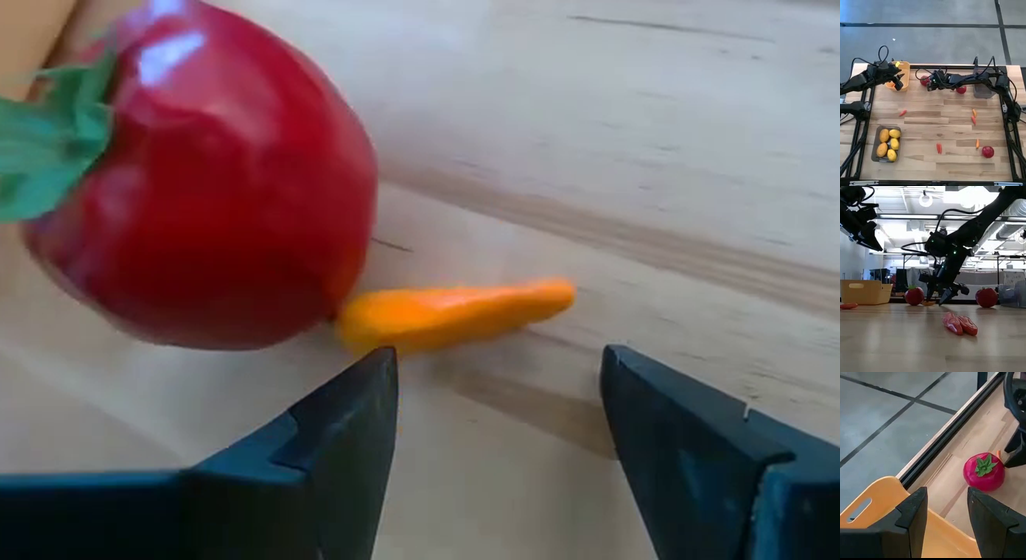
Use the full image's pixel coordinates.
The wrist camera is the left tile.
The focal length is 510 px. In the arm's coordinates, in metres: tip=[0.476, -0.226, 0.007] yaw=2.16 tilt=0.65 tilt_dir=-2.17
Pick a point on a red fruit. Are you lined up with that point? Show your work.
Red fruit: pixel (203, 185)
Going straight down, the gripper lands at: (518, 370)
Offset right in the picture ≈ -0.039 m
Offset up in the picture ≈ 0.025 m
Picture right, in the arm's axes = (cos(yaw), sin(yaw)) = (cos(2.16), sin(2.16)) = (-0.556, 0.831)
Picture up, in the arm's axes = (-sin(yaw), cos(yaw)) = (-0.831, -0.556)
Move = offset right * picture right + offset up * picture up = -0.039 * (-0.556, 0.831) + 0.025 * (-0.831, -0.556) = (0.001, -0.046) m
New position = tip + move = (0.476, -0.226) + (0.001, -0.046) = (0.477, -0.272) m
Distance to move = sqrt(0.001^2 + (-0.046)^2) = 0.046 m
Lined up (within 0.02 m)? 0.046 >= 0.02, so no
